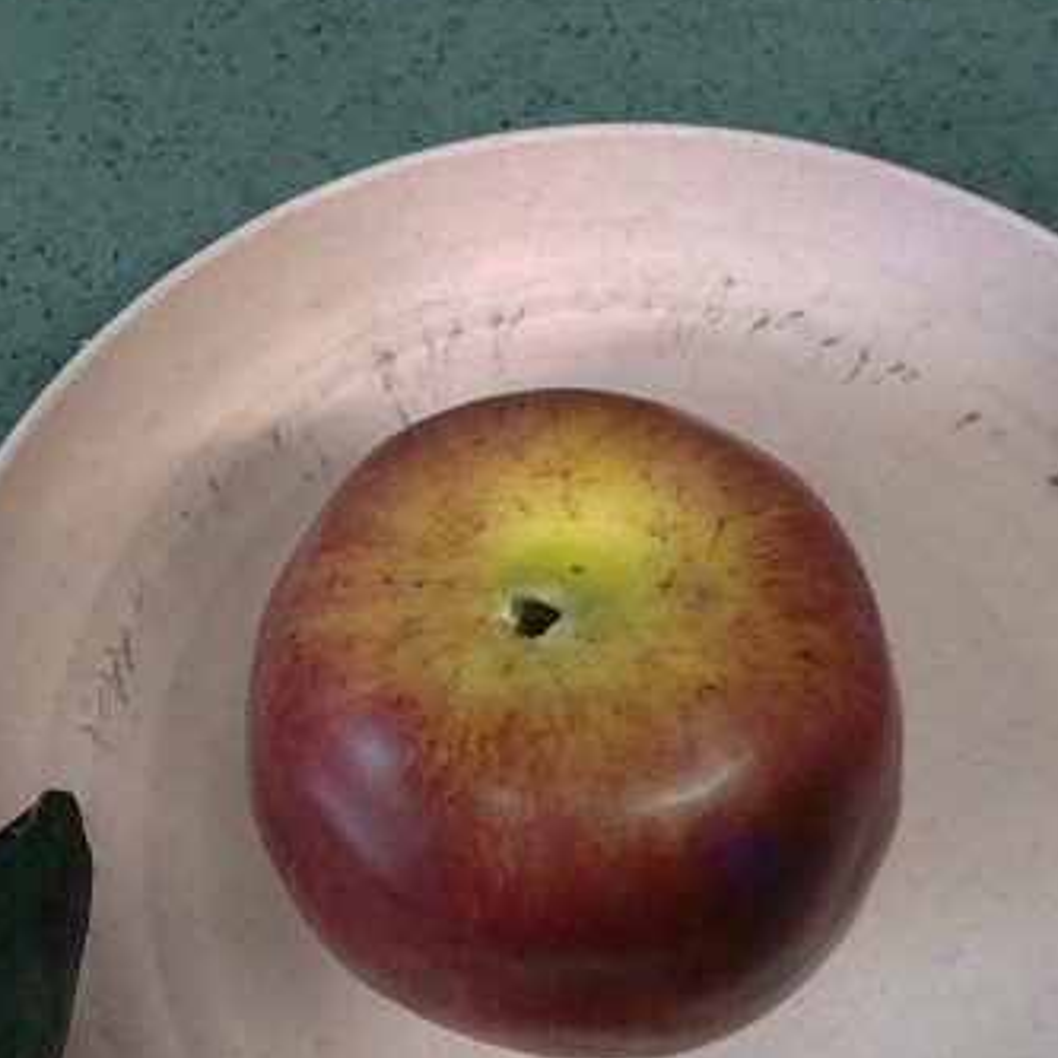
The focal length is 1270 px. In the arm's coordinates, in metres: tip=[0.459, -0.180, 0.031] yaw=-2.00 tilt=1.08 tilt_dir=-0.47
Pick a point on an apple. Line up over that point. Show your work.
Apple: pixel (576, 729)
Where the gripper would land: (546, 921)
Gap right in the image ≈ 0.001 m
Gap up in the image ≈ 0.016 m
Image right, in the arm's axes = (cos(yaw), sin(yaw)) = (cos(-2.00), sin(-2.00)) = (-0.416, -0.909)
Image up, in the arm's axes = (-sin(yaw), cos(yaw)) = (0.909, -0.416)
Move = gap right * image right + gap up * image up = 0.001 * (-0.416, -0.909) + 0.016 * (0.909, -0.416) = (0.014, -0.008) m
Target = tip + move = (0.459, -0.180) + (0.014, -0.008) = (0.473, -0.188) m
Distance to move = sqrt(0.014^2 + (-0.008)^2) = 0.016 m
Lined up already (within 0.02 m)? 0.016 < 0.02, so yes
